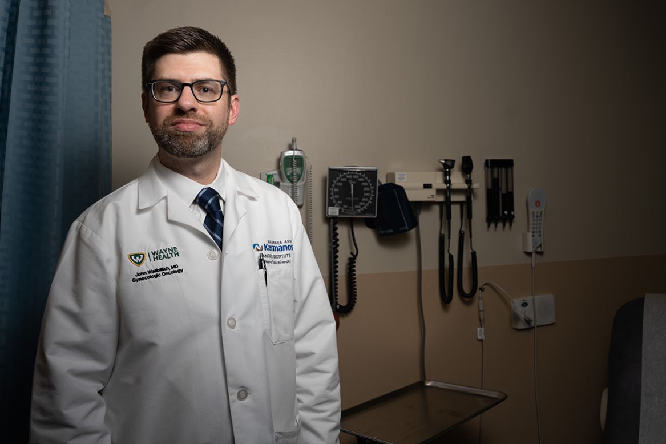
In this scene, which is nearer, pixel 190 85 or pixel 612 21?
pixel 190 85

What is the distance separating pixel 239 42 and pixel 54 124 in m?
0.68

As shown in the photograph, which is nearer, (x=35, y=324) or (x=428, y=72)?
(x=35, y=324)

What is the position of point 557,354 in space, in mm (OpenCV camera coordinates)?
(1063, 625, 2661)

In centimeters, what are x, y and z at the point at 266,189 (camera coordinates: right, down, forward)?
(-18, -9, 153)

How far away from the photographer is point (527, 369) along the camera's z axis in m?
2.57

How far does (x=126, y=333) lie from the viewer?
123 centimetres

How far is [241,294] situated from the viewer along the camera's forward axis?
1.29 metres

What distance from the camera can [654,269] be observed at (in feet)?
9.70

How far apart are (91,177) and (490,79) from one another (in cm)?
170

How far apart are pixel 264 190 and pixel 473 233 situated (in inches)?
46.9

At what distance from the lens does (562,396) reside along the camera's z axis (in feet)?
8.78

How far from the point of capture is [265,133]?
6.38 feet

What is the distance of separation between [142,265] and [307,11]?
120 centimetres

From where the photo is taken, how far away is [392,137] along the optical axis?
2193 millimetres

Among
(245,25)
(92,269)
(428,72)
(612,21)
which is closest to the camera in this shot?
(92,269)

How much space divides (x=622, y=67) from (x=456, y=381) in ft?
5.97

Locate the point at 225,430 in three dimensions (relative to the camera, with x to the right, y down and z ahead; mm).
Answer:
(-238, 462, 1260)

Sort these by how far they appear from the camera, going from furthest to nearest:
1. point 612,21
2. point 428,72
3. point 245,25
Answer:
point 612,21
point 428,72
point 245,25

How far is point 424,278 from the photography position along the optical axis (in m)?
2.28

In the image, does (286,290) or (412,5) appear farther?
(412,5)

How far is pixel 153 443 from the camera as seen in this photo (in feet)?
4.04

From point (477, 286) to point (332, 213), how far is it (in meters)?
0.80
